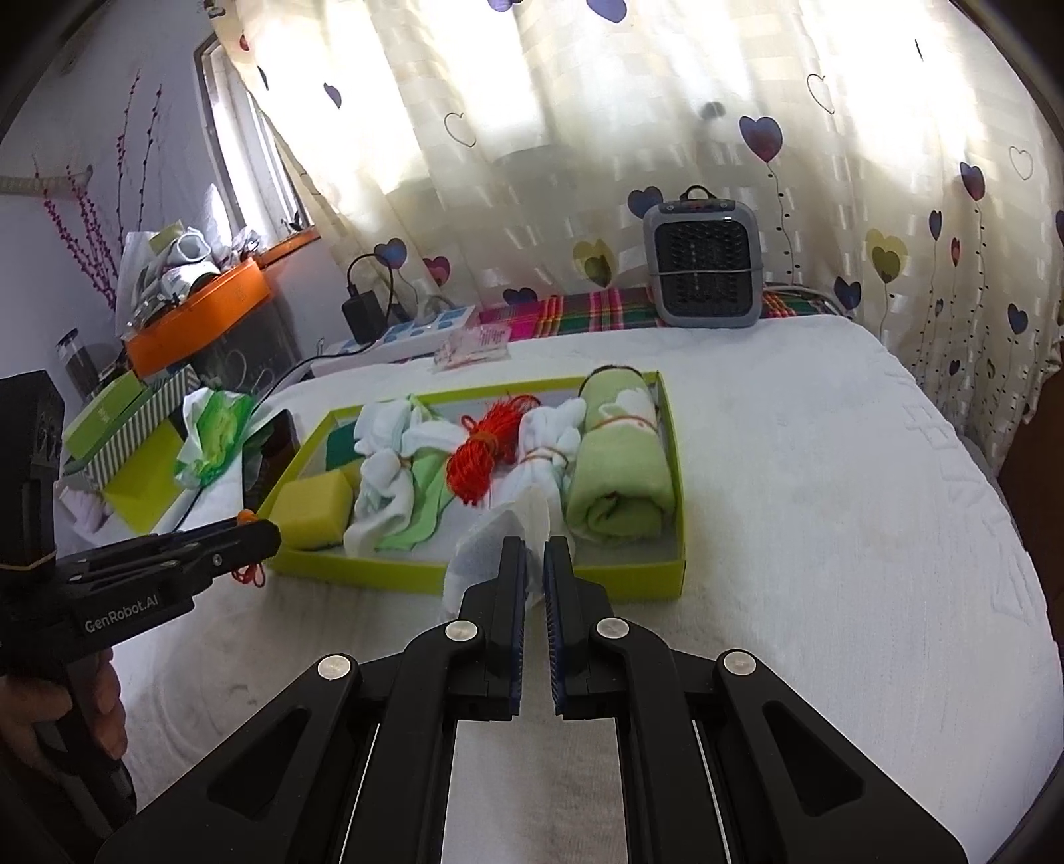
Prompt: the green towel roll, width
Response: Just about 2 inches.

